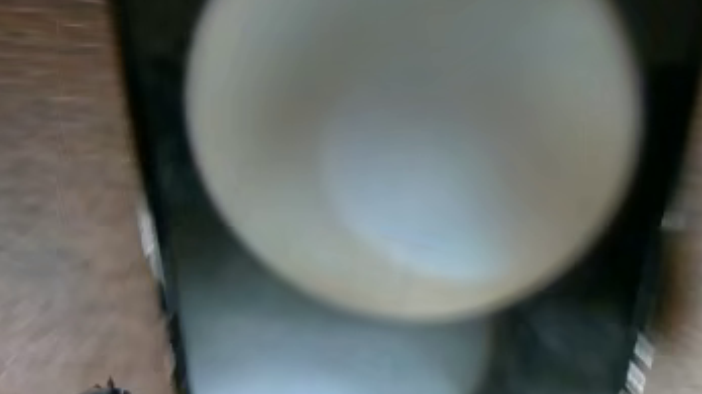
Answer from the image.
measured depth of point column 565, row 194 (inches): 3.5
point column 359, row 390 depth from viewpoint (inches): 4.2
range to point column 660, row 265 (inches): 3.8
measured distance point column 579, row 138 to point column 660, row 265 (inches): 1.1
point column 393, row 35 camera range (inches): 3.2
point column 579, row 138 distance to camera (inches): 3.4
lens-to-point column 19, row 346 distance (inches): 4.7
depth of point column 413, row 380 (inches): 4.1
